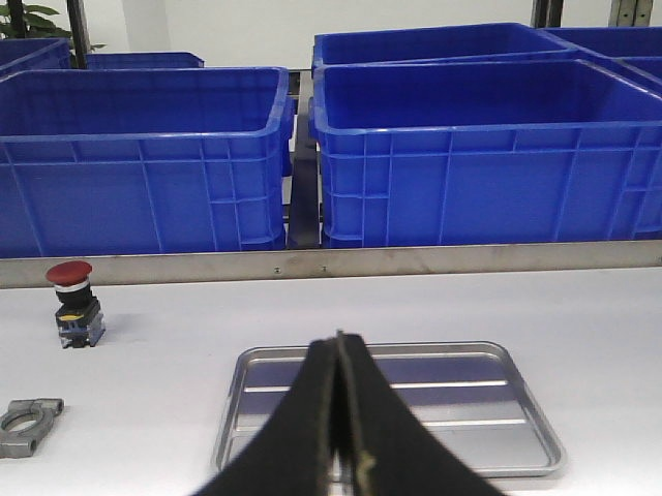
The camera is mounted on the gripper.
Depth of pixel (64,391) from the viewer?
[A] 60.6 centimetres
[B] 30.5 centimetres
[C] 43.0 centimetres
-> [C]
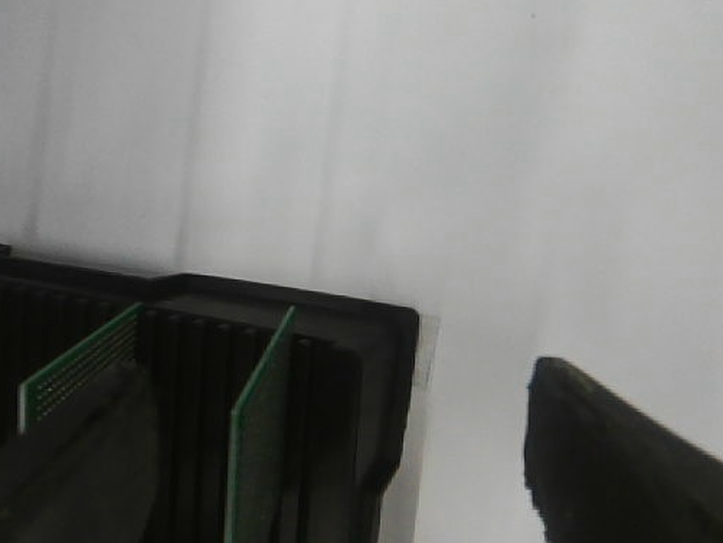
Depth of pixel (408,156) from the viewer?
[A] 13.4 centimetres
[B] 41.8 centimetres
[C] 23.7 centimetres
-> [C]
